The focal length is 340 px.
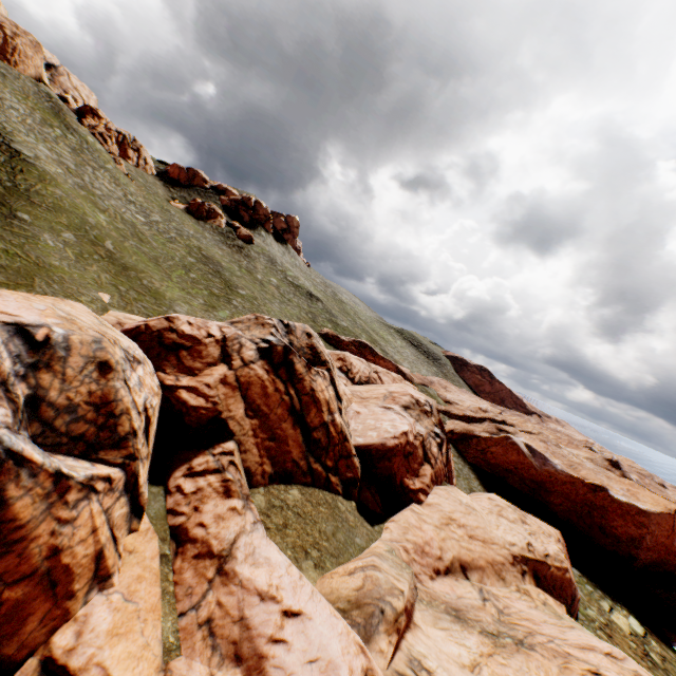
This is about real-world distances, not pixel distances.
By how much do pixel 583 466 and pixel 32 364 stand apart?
58863 mm

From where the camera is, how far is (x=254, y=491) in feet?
58.9

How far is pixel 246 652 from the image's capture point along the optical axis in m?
10.9

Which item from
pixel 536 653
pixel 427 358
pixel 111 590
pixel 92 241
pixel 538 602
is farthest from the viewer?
pixel 427 358

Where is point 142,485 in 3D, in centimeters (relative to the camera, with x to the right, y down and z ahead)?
(-731, 550, 1261)

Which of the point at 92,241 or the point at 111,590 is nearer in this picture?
the point at 111,590

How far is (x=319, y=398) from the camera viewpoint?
23078 millimetres

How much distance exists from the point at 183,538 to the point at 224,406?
6289mm

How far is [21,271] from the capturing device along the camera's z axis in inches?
790

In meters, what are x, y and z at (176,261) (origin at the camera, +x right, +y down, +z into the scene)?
(-18.09, -8.60, 37.97)

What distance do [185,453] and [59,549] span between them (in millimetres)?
7268

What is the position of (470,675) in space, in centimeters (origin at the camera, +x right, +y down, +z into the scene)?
(548, 1394, 1396)

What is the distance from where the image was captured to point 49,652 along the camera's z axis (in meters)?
8.88

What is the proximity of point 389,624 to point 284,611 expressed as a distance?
4.41m

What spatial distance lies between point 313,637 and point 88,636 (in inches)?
268

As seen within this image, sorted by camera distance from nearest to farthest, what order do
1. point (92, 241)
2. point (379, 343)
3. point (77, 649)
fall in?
point (77, 649) → point (92, 241) → point (379, 343)

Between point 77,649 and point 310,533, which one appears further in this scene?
point 310,533

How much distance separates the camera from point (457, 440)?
1736 inches

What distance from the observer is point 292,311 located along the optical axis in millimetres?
50969

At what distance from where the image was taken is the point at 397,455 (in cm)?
2486

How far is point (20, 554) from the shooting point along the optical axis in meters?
8.30

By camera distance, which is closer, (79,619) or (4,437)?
(4,437)

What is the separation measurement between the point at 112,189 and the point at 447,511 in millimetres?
49558
